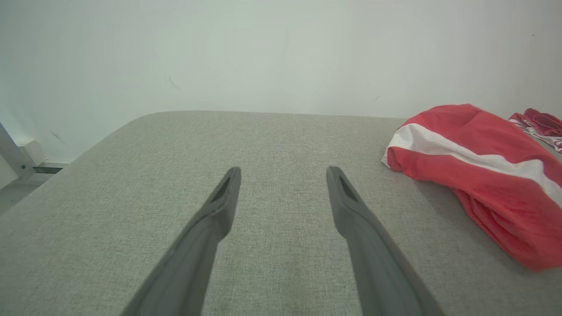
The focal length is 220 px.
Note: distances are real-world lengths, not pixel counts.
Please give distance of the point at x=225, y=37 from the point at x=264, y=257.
56.3 cm
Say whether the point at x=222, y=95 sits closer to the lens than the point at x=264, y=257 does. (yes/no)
No
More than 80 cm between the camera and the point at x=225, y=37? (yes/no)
No
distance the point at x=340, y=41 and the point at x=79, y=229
63.2 cm
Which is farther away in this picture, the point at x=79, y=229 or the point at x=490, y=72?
The point at x=490, y=72
